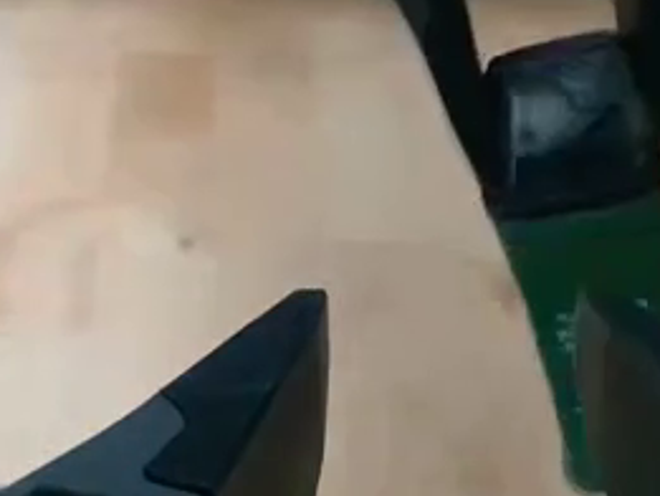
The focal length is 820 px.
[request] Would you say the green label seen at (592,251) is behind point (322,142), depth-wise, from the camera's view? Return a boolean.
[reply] False
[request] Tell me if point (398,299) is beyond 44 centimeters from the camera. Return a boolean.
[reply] False
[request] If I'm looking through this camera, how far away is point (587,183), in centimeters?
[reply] ~13.4 centimeters
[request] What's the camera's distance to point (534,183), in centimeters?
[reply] ~13.6 centimeters
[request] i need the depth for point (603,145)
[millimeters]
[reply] ~138 millimeters
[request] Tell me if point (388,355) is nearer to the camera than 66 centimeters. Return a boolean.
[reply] True
